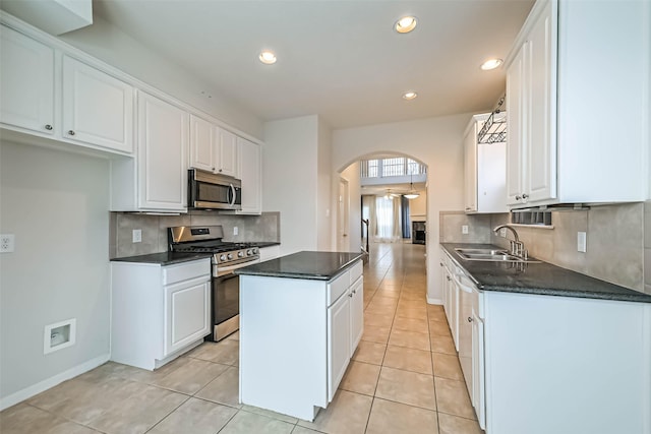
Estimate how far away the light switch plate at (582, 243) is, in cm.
168.7
